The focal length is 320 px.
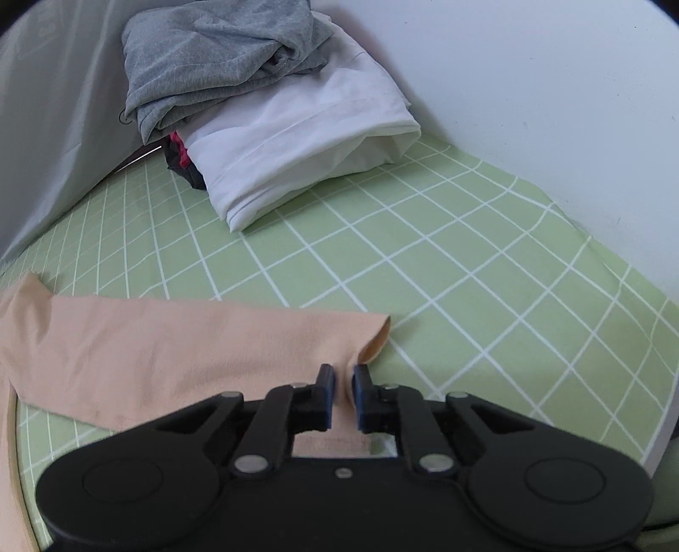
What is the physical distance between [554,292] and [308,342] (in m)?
0.17

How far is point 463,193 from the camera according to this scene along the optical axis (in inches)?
10.34

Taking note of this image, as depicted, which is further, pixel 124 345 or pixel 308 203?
pixel 308 203

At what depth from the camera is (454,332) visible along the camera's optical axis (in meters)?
0.18

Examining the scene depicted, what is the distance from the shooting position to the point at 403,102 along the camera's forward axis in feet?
0.87

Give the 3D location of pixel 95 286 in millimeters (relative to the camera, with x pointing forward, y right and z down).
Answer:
(236, -245, -9)

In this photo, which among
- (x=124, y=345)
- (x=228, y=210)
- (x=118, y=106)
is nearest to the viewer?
(x=124, y=345)

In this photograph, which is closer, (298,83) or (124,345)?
(124,345)

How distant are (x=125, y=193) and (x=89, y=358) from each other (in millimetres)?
271

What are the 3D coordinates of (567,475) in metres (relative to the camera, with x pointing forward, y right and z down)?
(0.044, 0.043, 0.036)

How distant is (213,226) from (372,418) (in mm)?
237

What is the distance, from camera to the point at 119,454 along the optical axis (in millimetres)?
49

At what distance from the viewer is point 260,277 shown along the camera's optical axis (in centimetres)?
22.0

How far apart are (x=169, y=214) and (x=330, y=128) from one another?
7.55 inches

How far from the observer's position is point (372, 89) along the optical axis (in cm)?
24.9

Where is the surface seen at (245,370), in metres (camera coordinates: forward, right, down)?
(0.158, -0.054, 0.039)

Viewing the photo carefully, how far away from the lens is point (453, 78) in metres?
0.25

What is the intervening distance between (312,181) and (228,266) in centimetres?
9.8

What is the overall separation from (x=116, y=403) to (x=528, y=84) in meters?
0.40

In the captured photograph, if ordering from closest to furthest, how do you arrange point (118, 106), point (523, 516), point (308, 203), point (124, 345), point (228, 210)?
point (523, 516), point (124, 345), point (228, 210), point (308, 203), point (118, 106)

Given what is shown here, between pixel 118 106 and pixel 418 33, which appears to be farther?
pixel 118 106

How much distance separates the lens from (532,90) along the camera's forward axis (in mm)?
192

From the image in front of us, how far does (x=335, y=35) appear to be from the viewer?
253mm
